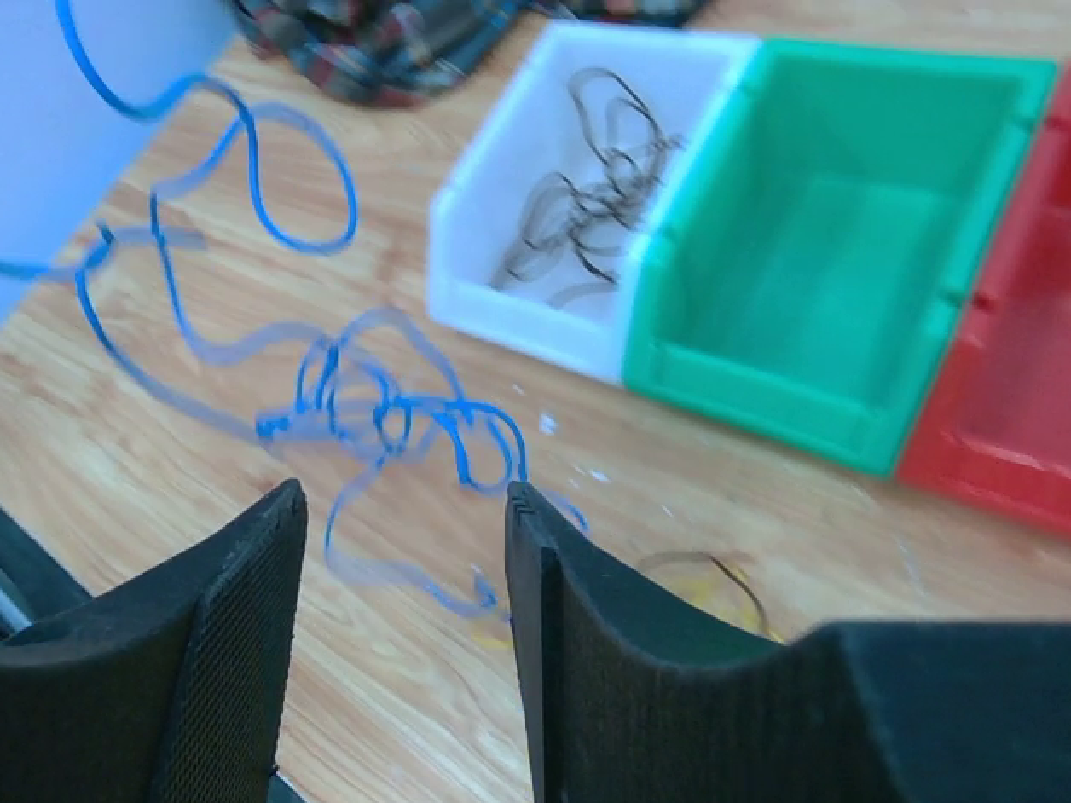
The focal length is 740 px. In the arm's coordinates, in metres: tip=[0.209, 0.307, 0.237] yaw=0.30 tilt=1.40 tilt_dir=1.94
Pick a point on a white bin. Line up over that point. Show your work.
White bin: pixel (681, 67)
Spot straight below the gripper: (598, 679)
Gap right in the picture ≈ 0.089 m
Gap up in the picture ≈ 0.290 m
Picture right, in the arm's axes = (cos(yaw), sin(yaw)) = (cos(0.30), sin(0.30)) = (0.955, 0.296)
Picture up, in the arm's axes = (-sin(yaw), cos(yaw)) = (-0.296, 0.955)
Move = gap right × picture right + gap up × picture up = 0.089 × (0.955, 0.296) + 0.290 × (-0.296, 0.955) = (-0.001, 0.303) m
Target = tip + move = (0.209, 0.307) + (-0.001, 0.303) = (0.208, 0.610) m
Length of the move = √((-0.001)² + 0.303²) = 0.303 m
Lined up already (within 0.02 m)? 0.303 ≥ 0.02, so no
